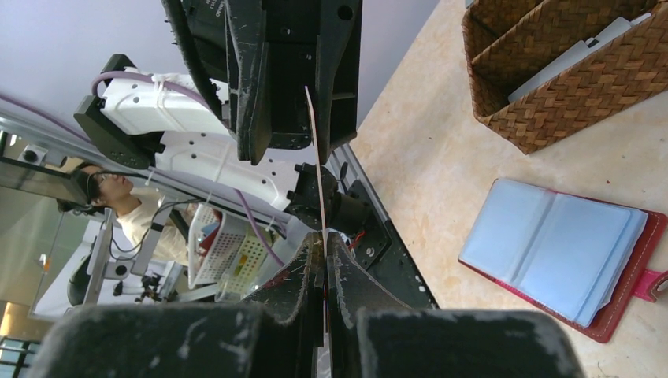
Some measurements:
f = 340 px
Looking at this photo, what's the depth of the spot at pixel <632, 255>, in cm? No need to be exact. 25 cm
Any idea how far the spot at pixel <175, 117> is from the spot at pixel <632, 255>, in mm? 428 mm
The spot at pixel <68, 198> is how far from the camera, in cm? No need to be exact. 76 cm
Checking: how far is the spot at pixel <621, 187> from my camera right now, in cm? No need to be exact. 27 cm
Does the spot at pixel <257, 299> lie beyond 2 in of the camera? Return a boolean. True
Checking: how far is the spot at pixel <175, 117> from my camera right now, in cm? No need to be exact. 37 cm
